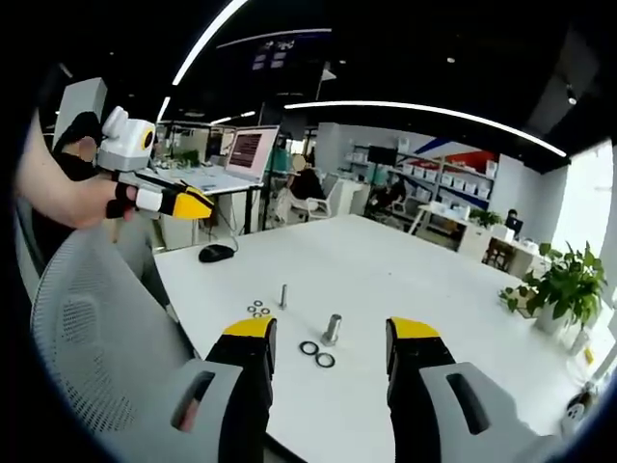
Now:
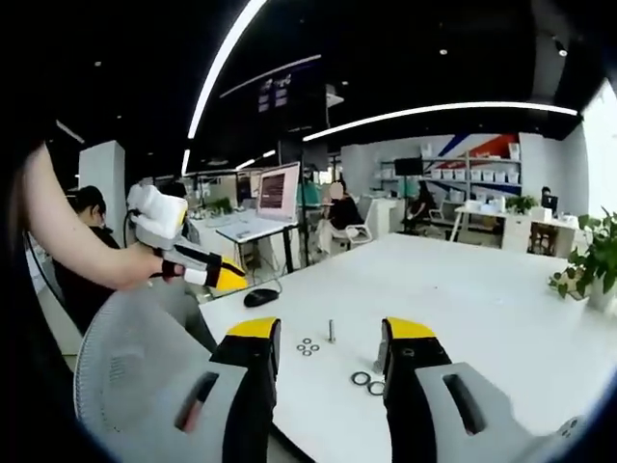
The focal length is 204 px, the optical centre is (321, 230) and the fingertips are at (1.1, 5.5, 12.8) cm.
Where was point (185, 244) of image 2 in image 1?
[147, 174]
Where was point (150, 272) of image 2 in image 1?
[106, 201]
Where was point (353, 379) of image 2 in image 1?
[301, 348]
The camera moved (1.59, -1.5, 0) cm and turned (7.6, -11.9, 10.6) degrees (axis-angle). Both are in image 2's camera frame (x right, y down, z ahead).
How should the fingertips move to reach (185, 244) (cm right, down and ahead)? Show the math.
Same point in image 1: (147, 174)
Lens distortion: too large to triangulate
Depth by eye ≈ 26.9 cm
Right of the camera ≈ -21.4 cm
Down from the camera ≈ 2.3 cm
From the fingertips = (right, down, depth) − fingertips = (-21.4, 2.3, 26.9) − (1.1, 5.5, 12.8) = (-22.5, -3.2, 14.1) cm
Would the fingertips close on that exact spot? no
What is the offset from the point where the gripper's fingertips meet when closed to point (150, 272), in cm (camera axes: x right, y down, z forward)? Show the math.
Same point in image 1: (106, 201)
Lens distortion: too large to triangulate
Depth by eye ≈ 20.2 cm
Right of the camera ≈ -23.5 cm
Down from the camera ≈ 5.8 cm
From the fingertips = (right, down, depth) − fingertips = (-23.5, 5.8, 20.2) − (1.1, 5.5, 12.8) = (-24.6, 0.3, 7.4) cm
Would the fingertips close on that exact spot? no
